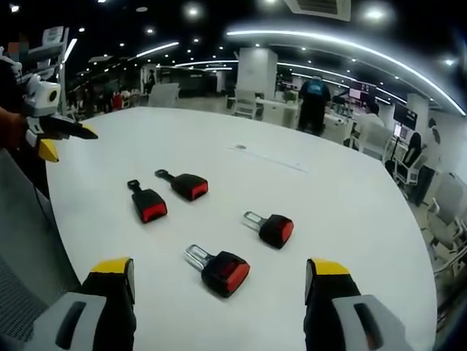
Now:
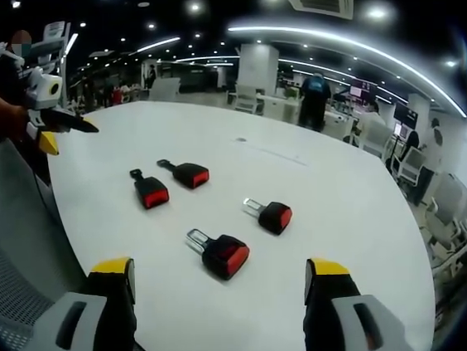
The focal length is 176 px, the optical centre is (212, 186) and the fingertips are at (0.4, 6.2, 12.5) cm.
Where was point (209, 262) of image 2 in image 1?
[208, 280]
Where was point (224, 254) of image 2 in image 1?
[224, 272]
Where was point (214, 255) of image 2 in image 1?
[213, 274]
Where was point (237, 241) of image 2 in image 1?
[237, 258]
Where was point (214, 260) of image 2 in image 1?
[214, 278]
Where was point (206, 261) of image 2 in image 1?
[206, 279]
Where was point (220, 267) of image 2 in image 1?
[220, 285]
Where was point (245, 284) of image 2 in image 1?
[245, 300]
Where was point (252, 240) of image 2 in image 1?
[252, 255]
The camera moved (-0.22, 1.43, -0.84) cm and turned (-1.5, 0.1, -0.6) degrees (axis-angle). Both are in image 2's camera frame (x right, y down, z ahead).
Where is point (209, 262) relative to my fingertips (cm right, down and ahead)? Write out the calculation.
In image 1: (208, 280)
Lens distortion: too large to triangulate
Depth by eye ~ 20.1 cm
Right of the camera ~ -0.5 cm
Down from the camera ~ 9.3 cm
Offset = (right, down, depth) - fingertips = (-0.5, 9.3, 20.1) - (0.4, 6.2, 12.5) = (-0.9, 3.1, 7.6) cm
Would the fingertips close on that exact spot? no
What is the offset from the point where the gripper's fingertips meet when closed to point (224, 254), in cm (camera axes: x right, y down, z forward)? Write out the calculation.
In image 1: (224, 272)
Lens distortion: too large to triangulate
Depth by eye ~ 20.0 cm
Right of the camera ~ 1.4 cm
Down from the camera ~ 8.1 cm
Offset = (right, down, depth) - fingertips = (1.4, 8.1, 20.0) - (0.4, 6.2, 12.5) = (1.0, 1.9, 7.5) cm
Would the fingertips close on that exact spot? no
